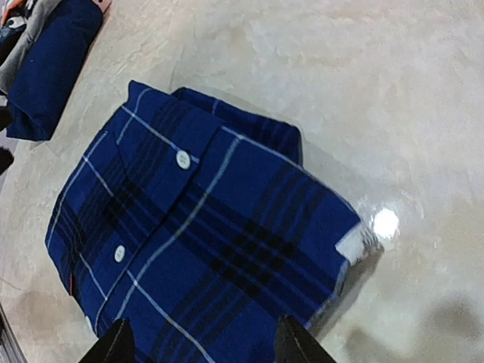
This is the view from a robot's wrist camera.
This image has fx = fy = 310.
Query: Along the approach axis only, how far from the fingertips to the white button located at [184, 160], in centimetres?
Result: 14.2 centimeters
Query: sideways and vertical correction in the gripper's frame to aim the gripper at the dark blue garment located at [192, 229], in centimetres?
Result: Left 0.6 centimeters, down 3.0 centimeters
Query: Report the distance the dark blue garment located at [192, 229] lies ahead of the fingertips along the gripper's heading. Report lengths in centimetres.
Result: 10.5 centimeters
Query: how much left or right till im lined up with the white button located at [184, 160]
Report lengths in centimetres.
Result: Left 1.2 centimeters
